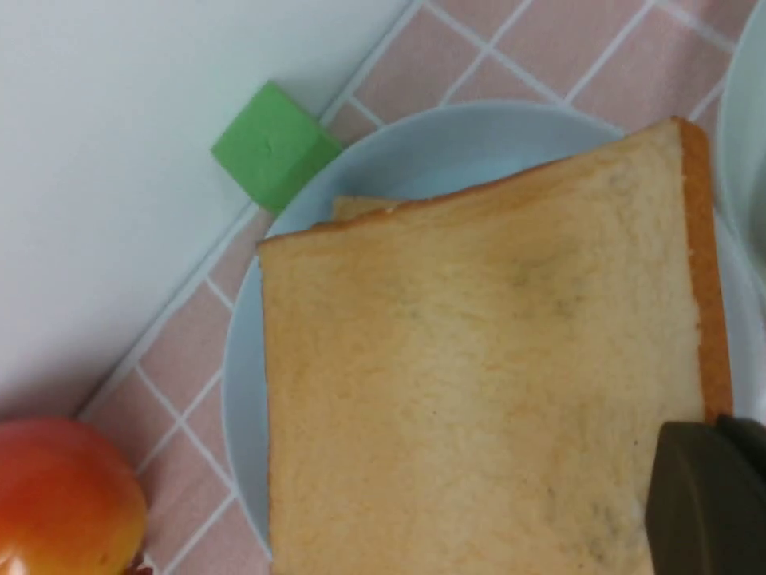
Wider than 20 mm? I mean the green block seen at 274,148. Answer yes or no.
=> Yes
